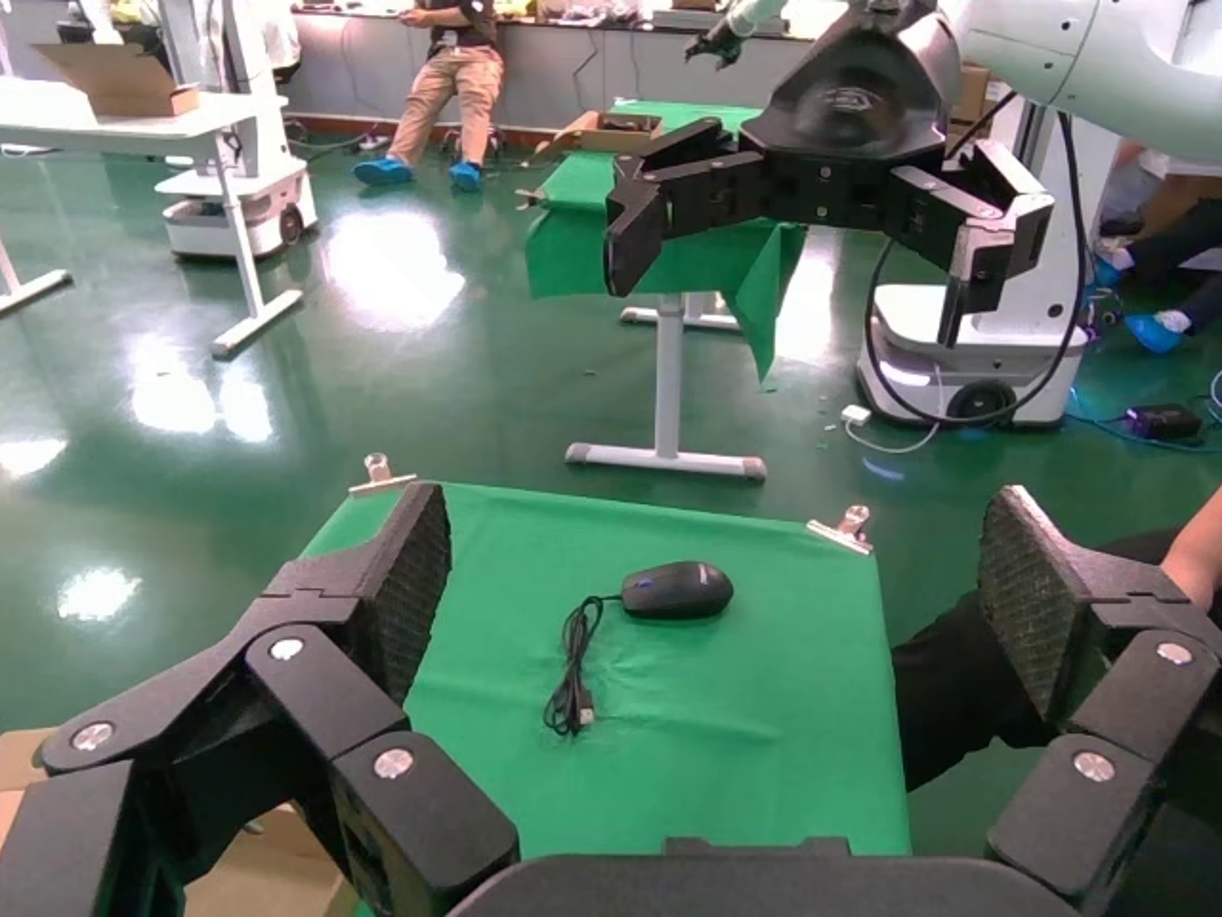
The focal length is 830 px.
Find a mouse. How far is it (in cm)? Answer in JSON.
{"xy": [682, 591], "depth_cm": 78.8}
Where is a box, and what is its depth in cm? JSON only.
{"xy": [130, 90], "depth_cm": 244.6}
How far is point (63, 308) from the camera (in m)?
3.172
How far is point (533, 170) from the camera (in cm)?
505.2
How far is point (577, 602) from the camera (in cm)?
81.1
